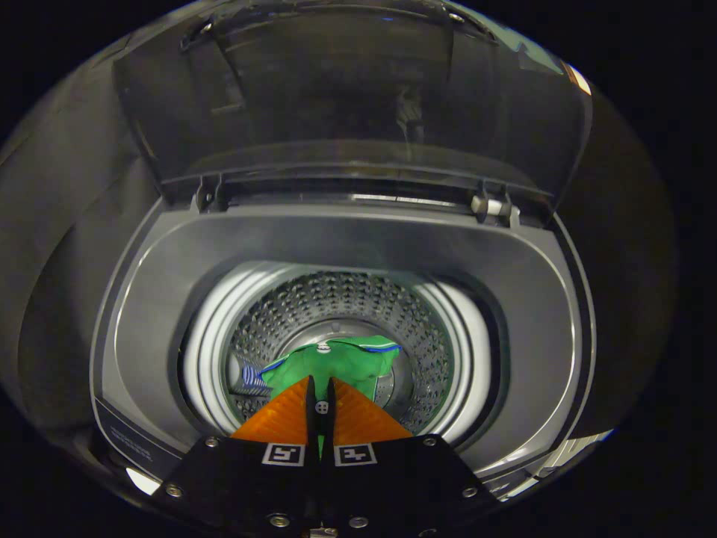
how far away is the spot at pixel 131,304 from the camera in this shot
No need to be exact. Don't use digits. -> Five inches
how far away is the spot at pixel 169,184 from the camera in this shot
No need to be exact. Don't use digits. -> Six inches
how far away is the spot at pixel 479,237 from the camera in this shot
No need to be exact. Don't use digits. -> Six inches
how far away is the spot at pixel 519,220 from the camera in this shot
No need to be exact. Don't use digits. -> Six inches
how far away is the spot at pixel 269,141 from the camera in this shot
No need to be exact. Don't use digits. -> Five inches
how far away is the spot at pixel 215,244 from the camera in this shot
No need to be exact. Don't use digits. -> Seven inches
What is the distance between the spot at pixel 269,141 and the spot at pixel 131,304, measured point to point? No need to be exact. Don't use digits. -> Seven inches
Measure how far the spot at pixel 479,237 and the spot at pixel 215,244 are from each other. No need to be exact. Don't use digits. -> Eight inches
